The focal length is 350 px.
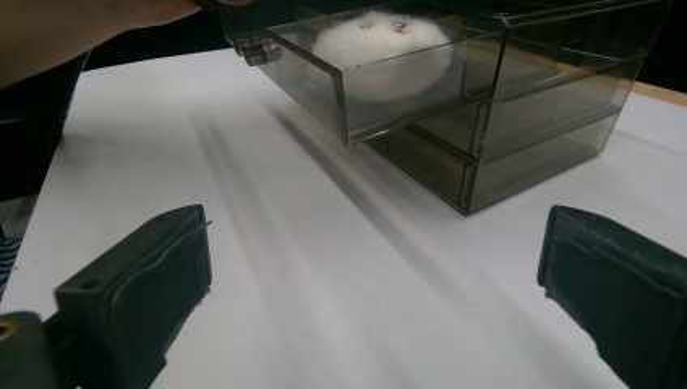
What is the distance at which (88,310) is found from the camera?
55mm

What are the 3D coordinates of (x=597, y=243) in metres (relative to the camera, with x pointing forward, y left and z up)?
(0.067, -0.049, -0.010)

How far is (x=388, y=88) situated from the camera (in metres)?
0.14

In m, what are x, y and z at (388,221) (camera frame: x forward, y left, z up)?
(0.207, -0.026, -0.016)

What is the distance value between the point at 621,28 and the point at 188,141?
0.31 m

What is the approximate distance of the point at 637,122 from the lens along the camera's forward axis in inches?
11.44

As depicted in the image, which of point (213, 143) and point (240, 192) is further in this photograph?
point (213, 143)

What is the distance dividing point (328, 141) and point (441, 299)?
0.548 ft

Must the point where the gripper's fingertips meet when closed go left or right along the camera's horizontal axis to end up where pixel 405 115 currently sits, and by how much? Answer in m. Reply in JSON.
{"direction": "right", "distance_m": 0.019}

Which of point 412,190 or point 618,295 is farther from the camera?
point 412,190

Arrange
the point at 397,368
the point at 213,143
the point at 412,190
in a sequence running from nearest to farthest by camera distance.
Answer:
the point at 397,368
the point at 412,190
the point at 213,143

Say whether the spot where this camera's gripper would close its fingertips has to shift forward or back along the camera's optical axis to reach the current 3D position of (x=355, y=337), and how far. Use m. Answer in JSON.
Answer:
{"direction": "forward", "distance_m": 0.035}

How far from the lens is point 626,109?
31.1 cm

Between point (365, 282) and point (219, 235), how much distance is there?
0.296 feet

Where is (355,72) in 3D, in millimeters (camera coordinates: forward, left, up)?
(131, -5, 45)

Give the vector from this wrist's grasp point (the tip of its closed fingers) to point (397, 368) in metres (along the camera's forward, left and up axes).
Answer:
(0.023, -0.012, -0.061)

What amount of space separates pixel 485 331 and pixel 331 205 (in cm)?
11.2

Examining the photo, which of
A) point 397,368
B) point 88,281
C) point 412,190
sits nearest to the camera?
point 88,281

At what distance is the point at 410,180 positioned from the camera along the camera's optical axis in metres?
0.24

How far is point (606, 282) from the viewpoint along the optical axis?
0.07 metres

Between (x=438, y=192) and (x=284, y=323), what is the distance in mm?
121

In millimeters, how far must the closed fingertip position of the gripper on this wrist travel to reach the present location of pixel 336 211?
104

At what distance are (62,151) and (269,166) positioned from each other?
0.19m

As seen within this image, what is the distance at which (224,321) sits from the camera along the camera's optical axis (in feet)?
0.51

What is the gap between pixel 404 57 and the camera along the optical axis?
14.0 cm

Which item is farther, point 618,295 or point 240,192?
point 240,192

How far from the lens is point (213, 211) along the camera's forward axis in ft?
0.72
